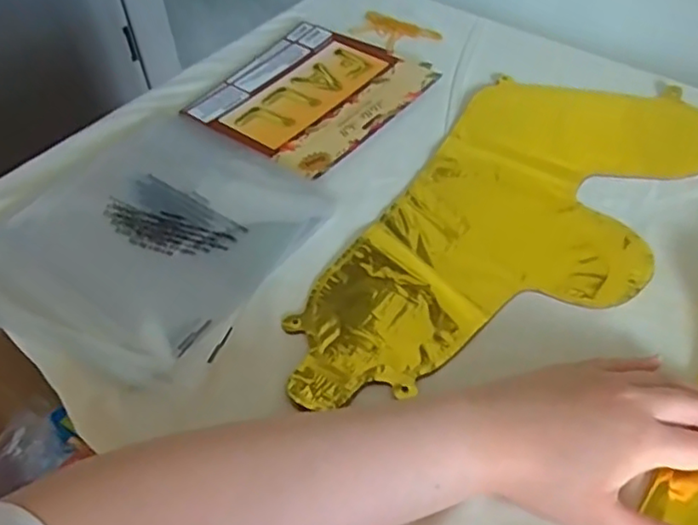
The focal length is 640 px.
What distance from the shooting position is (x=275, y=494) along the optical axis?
32.2cm

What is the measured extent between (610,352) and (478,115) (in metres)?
0.270

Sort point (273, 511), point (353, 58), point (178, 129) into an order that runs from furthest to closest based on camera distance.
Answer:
point (353, 58) → point (178, 129) → point (273, 511)

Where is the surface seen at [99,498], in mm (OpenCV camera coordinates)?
(-118, 111, 305)

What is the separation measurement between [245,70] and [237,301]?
0.306 meters

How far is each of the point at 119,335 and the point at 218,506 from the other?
0.165 m

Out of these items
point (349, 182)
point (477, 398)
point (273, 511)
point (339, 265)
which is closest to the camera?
point (273, 511)

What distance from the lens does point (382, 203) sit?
0.526 meters

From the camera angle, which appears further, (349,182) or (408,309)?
(349,182)

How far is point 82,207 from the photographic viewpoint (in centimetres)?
51.2

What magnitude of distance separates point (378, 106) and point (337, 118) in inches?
1.61

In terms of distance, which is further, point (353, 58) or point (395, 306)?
point (353, 58)

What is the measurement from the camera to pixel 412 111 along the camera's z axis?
600 millimetres

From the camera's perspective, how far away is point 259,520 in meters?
0.317

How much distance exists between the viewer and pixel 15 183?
56.2 cm

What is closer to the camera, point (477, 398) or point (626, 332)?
point (477, 398)

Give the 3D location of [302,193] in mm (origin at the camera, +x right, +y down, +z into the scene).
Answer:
(-38, -56, 525)

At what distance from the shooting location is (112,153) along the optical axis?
0.575m

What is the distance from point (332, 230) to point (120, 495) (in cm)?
25.6

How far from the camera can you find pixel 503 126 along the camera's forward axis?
0.588m

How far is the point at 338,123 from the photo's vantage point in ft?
1.944

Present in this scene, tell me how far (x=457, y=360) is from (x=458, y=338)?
1.8 cm

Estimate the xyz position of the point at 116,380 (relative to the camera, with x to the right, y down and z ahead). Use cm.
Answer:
(-15.2, 7.7, 42.1)
